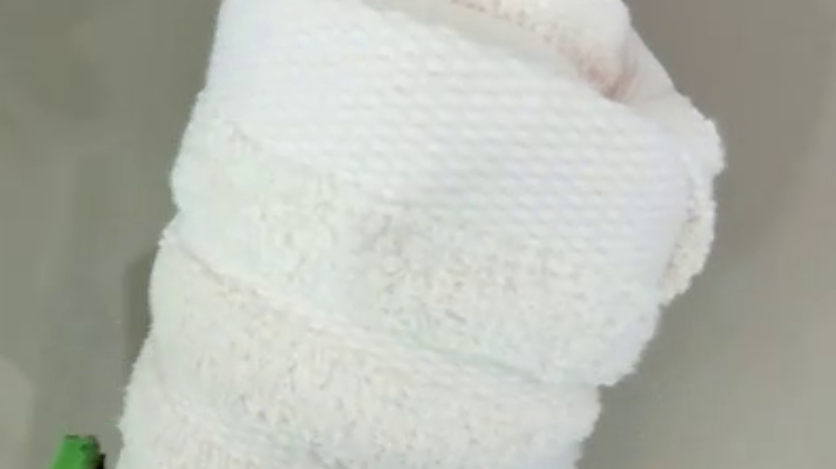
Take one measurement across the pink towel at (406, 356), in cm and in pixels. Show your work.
Physical size: about 6.0 cm
Endpoints: (150, 303), (599, 396)
Size in pixels = sqrt((599 - 150)^2 + (396 - 303)^2) = 459 px
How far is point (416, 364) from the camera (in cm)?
8.6
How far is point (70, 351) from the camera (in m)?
0.169
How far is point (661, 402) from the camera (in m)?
0.158
